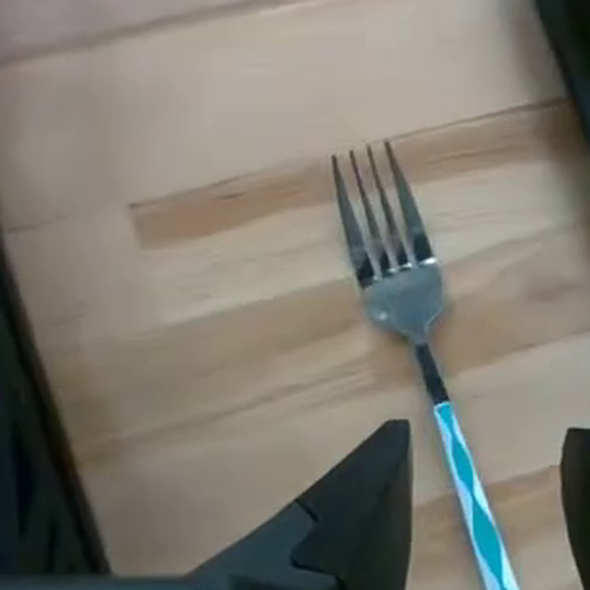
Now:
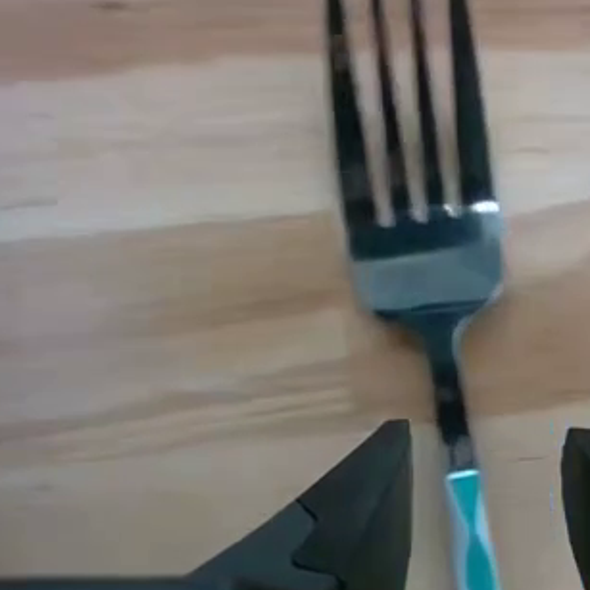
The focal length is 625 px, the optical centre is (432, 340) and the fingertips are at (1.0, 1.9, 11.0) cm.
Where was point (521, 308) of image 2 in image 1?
[460, 310]
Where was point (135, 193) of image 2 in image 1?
[251, 283]
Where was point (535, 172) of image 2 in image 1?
[452, 239]
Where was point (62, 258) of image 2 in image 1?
[216, 322]
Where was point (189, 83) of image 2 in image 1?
[273, 225]
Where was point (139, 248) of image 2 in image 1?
[255, 311]
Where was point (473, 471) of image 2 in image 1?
[448, 402]
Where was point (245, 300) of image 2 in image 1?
[310, 330]
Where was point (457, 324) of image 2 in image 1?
[425, 323]
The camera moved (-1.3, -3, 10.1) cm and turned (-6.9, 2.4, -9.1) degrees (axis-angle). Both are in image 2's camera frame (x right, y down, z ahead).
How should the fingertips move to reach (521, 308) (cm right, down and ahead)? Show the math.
Match in image 1: (460, 310)
Lens distortion: small
Corrected for the turn = (460, 310) rotated by (6.9, -2.4, 9.1) degrees = (445, 237)
Disparity in x = 445 - 521 = -76 px
Pixels from centre = 445 - 432 = 13 px
Depth = (focal length * move right - pixels from centre * move ahead) / disparity = (625 * (-1.3) - 13 * 10.1) / (-76) = (-812.5 - 131.3) / (-76) = -943.8 / (-76) = 12.4 cm
Right of the camera = (x - centre x) * depth / focal length = (521 - 432) * 12.4 / 625 = 1.8 cm
Down from the camera = (y - centre y) * depth / focal length = (308 - 340) * 12.4 / 625 = -0.6 cm
From the fingertips = (right, down, depth) - fingertips = (1.8, -0.6, 12.4) - (1.0, 1.9, 11.0) = (0.8, -2.5, 1.4) cm
Would the fingertips close on that exact spot? no
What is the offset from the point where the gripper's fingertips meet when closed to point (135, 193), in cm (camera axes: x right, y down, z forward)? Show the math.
Match in image 1: (251, 283)
Lens distortion: small
Corrected for the turn = (251, 283) rotated by (6.9, -2.4, 9.1) degrees = (236, 174)
Disparity in x = 236 - 135 = 101 px
Pixels from centre = 236 - 432 = -196 px
Depth = (focal length * move right - pixels from centre * move ahead) / disparity = (625 * (-1.3) - (-196) * 10.1) / 101 = (-812.5 - (-1979.6)) / 101 = 1167.1 / 101 = 11.6 cm
Right of the camera = (x - centre x) * depth / focal length = (135 - 432) * 11.6 / 625 = -5.5 cm
Down from the camera = (y - centre y) * depth / focal length = (193 - 340) * 11.6 / 625 = -2.7 cm
From the fingertips = (right, down, depth) - fingertips = (-5.5, -2.7, 11.6) - (1.0, 1.9, 11.0) = (-6.5, -4.6, 0.6) cm
Would the fingertips close on that exact spot? no
